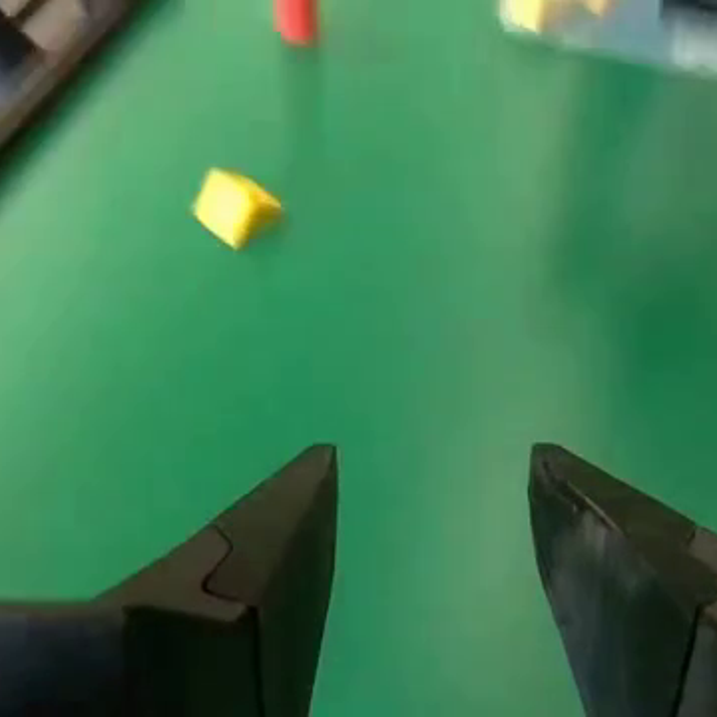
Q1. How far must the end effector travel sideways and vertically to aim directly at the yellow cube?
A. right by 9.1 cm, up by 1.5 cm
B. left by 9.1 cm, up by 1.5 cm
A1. B

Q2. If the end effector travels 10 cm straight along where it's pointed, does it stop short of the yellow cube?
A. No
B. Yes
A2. B

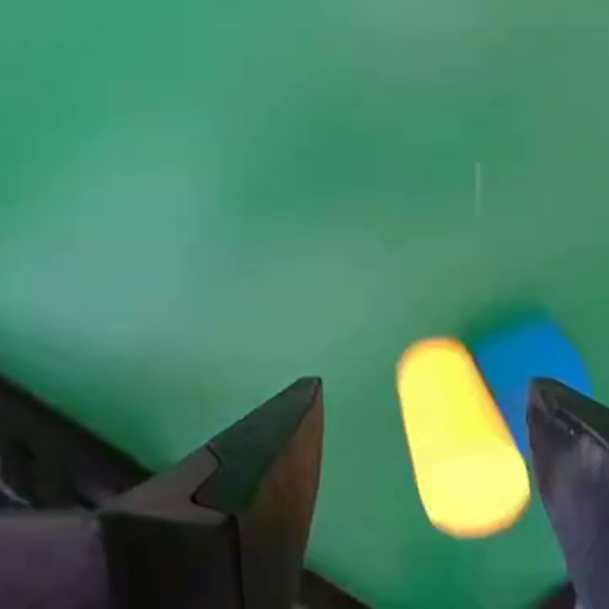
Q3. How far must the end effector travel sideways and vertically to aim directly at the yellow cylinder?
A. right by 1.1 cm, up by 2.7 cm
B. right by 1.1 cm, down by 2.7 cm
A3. B

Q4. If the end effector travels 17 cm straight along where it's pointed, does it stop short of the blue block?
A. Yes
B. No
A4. B

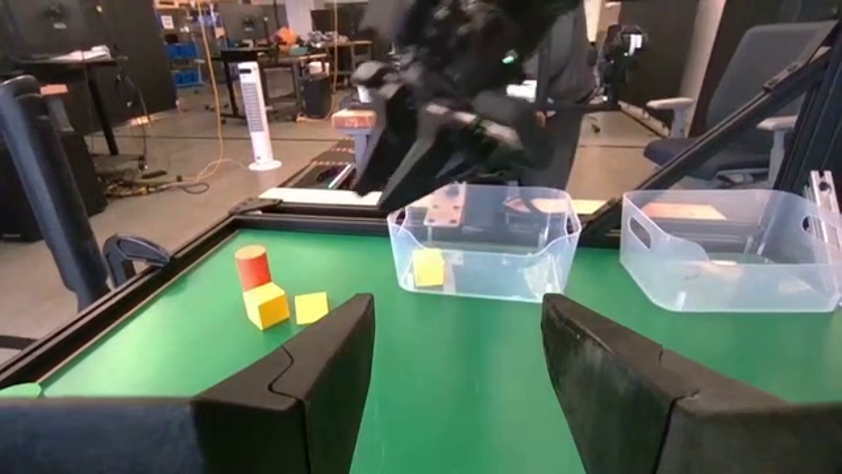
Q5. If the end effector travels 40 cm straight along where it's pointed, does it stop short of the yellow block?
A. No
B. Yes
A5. A

